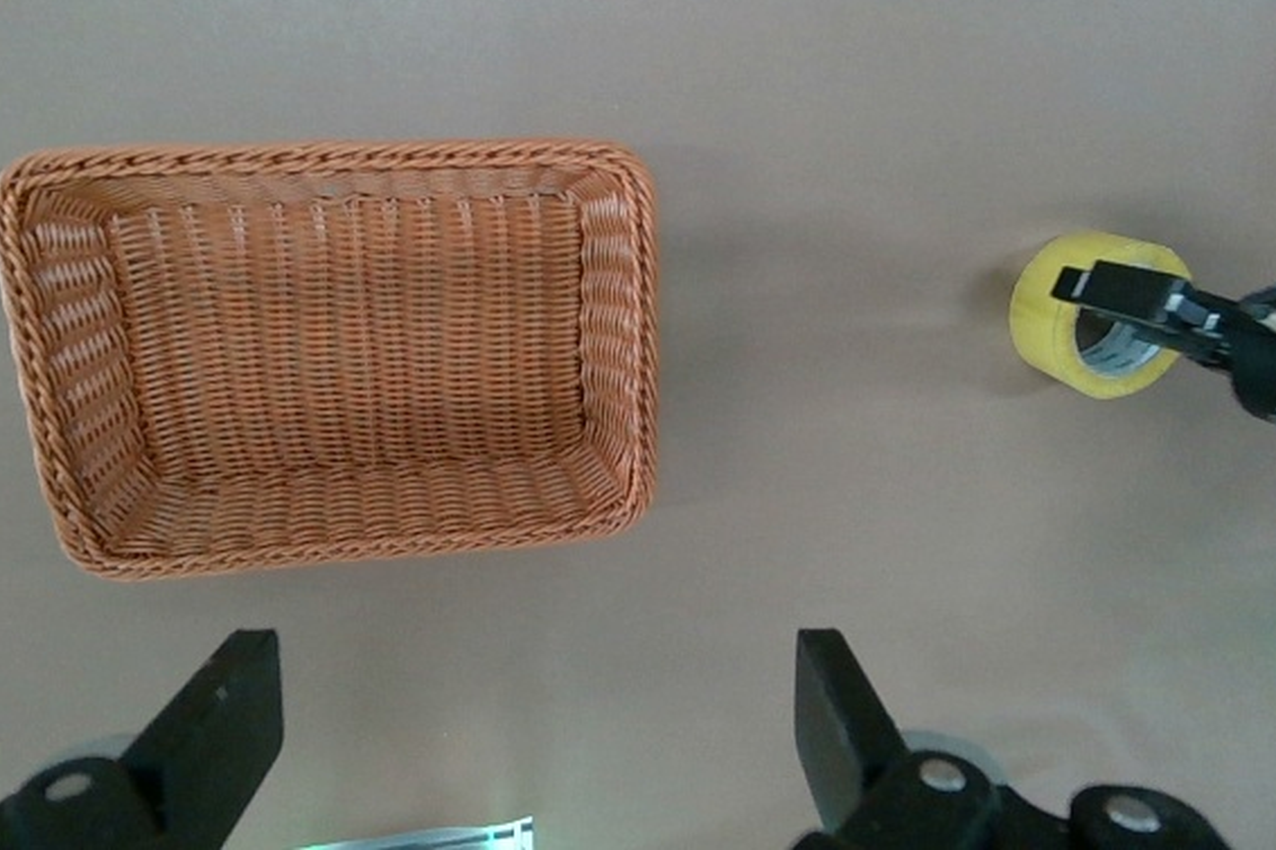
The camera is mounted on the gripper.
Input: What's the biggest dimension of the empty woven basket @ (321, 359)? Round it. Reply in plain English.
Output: Somewhere around 34 centimeters.
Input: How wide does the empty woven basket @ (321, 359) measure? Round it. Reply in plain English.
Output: Roughly 24 centimeters.
